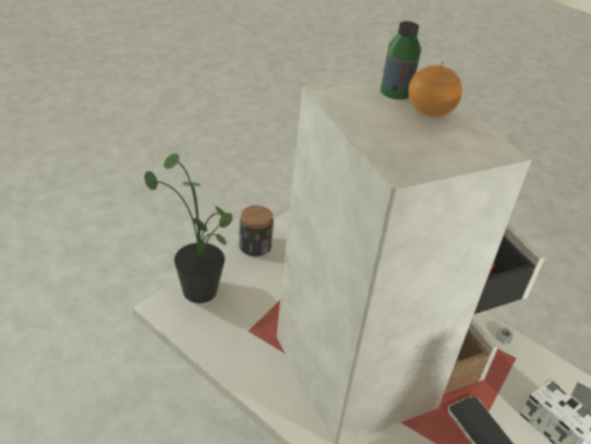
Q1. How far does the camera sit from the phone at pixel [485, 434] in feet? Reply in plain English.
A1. Maybe 4.1ft.

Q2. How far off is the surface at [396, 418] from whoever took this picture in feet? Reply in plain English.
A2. Somewhere near 4.1ft.

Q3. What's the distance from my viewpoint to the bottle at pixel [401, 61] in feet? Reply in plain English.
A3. I'd estimate 3.2ft.

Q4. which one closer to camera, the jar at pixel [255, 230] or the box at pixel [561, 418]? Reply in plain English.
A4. Closer: the box

